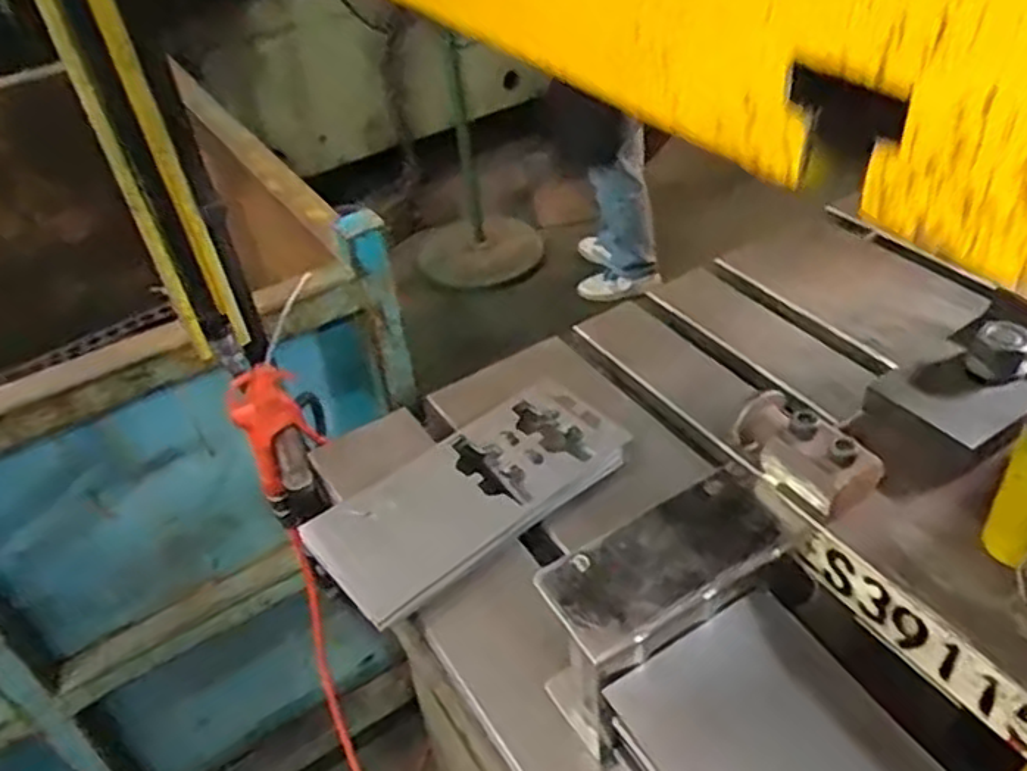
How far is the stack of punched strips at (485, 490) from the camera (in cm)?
73.6
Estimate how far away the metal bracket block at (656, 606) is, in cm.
56.1
